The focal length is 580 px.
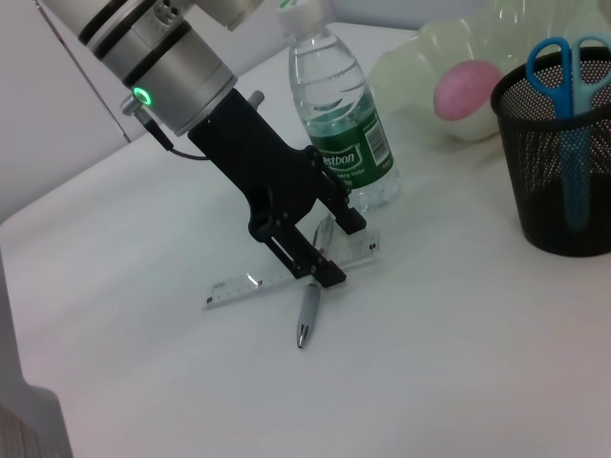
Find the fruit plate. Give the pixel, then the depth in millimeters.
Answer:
(420, 57), 604 millimeters

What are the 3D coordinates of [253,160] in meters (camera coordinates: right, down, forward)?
(-0.037, -0.045, 0.370)

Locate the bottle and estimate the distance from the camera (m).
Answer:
[341,116], 0.439 m

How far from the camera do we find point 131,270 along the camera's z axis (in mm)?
571

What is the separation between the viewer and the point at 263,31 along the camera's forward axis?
916 millimetres

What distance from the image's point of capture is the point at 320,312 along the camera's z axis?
0.42 meters

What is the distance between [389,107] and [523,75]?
0.18m

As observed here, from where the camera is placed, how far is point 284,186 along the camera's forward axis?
1.247 feet

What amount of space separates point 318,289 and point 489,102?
196mm

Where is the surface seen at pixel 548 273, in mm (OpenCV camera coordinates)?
(149, 27, 367)

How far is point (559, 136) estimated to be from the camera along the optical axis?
31.6 centimetres

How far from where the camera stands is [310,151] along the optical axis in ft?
1.33

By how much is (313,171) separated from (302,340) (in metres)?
0.12

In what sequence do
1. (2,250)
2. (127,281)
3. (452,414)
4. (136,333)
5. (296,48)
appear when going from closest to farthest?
(452,414) < (296,48) < (136,333) < (127,281) < (2,250)

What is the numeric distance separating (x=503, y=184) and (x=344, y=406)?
0.22m

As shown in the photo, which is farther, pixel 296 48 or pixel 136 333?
pixel 136 333

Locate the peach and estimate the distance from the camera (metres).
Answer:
(468, 86), 0.484 metres

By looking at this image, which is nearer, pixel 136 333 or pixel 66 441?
pixel 66 441

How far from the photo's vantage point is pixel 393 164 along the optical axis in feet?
1.59

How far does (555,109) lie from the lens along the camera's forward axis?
14.56 inches
